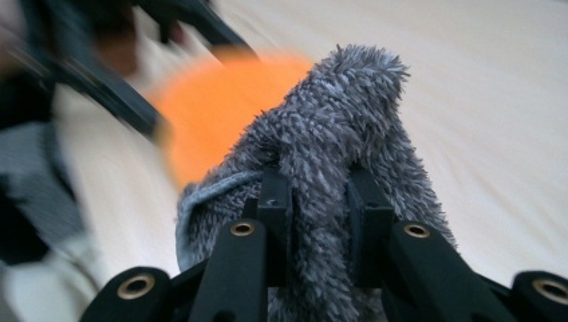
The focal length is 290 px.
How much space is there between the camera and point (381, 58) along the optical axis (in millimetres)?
88

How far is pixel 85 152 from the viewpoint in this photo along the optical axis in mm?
269

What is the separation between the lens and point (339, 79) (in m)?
0.09

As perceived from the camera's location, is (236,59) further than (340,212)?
Yes

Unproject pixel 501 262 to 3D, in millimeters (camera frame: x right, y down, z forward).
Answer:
(128, 59, 169)

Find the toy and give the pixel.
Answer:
(208, 101)

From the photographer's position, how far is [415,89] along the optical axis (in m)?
0.27

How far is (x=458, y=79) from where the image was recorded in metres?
0.27

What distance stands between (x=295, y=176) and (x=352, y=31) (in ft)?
1.06

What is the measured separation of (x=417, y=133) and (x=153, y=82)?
281 mm

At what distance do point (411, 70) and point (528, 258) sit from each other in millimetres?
191

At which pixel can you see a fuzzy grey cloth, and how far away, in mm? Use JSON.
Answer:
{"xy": [342, 109], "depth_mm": 83}

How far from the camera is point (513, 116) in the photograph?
23.7 centimetres

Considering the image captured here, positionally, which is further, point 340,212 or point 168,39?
point 168,39

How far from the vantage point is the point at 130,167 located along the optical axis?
0.820 ft

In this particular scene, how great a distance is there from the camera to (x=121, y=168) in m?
0.25

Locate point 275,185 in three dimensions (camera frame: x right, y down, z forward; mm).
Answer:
(-2, 7, 81)

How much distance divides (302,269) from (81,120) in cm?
31.9

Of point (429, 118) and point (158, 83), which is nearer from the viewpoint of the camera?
point (429, 118)
